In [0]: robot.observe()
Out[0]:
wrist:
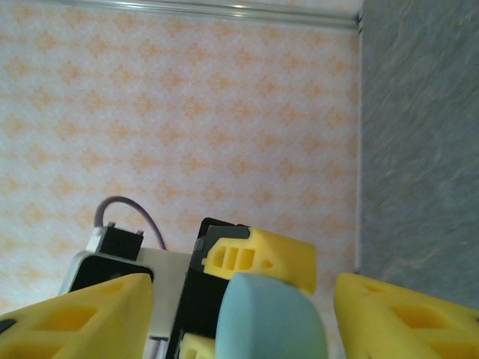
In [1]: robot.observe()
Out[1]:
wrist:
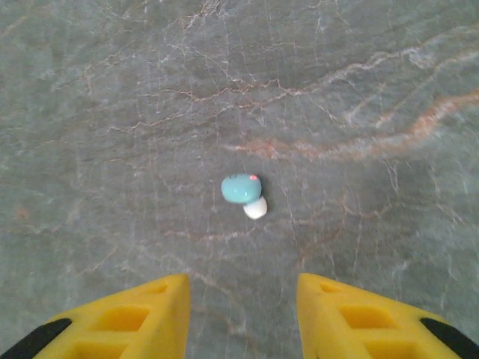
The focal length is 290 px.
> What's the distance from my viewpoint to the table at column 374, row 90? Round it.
13 centimetres.
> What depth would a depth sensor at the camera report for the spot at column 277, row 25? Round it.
15 centimetres.
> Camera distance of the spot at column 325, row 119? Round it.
14 centimetres.
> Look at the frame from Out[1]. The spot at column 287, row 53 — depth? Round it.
15 centimetres.
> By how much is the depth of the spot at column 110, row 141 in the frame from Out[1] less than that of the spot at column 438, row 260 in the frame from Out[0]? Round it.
22 centimetres.
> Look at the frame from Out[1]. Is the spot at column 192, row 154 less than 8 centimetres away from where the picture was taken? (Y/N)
N.
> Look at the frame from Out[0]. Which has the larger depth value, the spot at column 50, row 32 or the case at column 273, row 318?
The spot at column 50, row 32.
